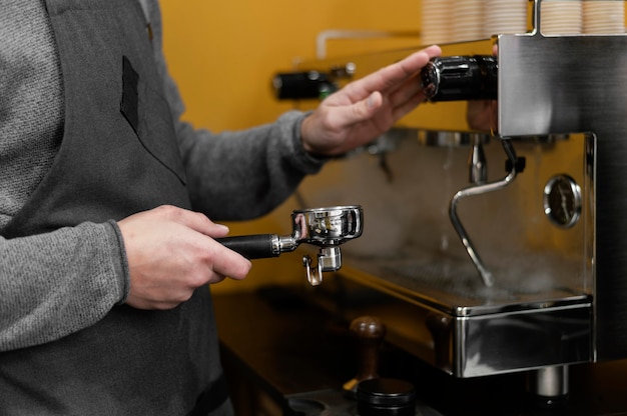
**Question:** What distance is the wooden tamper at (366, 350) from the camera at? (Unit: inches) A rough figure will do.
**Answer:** around 59 in

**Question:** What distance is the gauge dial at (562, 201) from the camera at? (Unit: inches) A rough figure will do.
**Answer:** around 57 in

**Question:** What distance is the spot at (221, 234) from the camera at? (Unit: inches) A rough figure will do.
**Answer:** around 52 in

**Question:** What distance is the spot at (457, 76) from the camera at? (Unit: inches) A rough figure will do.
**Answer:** around 55 in

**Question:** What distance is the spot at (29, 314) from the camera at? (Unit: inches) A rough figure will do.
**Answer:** around 49 in

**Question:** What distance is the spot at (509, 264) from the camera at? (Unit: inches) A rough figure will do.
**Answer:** around 61 in

